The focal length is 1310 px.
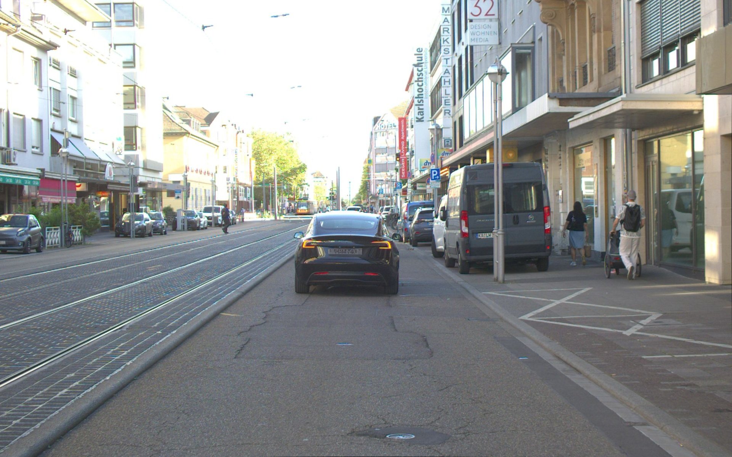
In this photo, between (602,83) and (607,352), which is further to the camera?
(602,83)

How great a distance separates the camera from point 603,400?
10.2 metres

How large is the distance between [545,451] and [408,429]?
1215 mm

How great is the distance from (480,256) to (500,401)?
743 inches

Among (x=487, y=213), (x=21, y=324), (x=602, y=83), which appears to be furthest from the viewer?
(x=602, y=83)

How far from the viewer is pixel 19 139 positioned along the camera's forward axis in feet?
206

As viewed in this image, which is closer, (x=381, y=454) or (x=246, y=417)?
(x=381, y=454)

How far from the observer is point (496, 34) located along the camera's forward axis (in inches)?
2155

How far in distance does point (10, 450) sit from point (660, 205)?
22.9 metres

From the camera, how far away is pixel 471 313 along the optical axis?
1873 centimetres

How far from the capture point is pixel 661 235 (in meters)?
28.9

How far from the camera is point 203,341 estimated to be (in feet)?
47.9

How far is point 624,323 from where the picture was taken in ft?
54.3

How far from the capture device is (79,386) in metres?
10.5

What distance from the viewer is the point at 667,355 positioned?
1286 cm

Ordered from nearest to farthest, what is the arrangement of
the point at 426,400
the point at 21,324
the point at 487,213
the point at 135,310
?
the point at 426,400, the point at 21,324, the point at 135,310, the point at 487,213

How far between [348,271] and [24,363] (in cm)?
1048

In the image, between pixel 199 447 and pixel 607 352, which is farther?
pixel 607 352

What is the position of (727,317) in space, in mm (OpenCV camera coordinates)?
(4716, 1209, 16937)

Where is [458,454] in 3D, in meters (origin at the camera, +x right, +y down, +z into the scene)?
(0.58, 1.40, 7.99)

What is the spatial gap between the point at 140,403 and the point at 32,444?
219cm

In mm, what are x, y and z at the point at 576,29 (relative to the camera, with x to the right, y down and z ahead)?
(6213, -5637, 38175)

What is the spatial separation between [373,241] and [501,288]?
2.67 m
